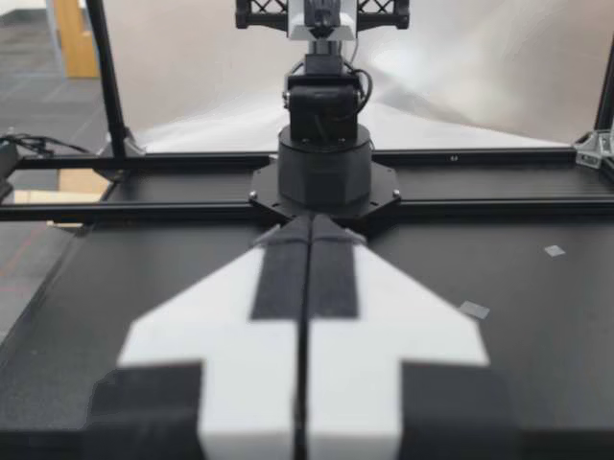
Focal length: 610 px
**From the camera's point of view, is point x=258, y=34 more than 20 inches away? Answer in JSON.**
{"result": true}

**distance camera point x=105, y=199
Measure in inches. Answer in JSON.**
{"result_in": 34.7}

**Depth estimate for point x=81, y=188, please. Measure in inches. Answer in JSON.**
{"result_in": 37.4}

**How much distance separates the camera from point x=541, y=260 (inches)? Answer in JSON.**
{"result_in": 27.9}

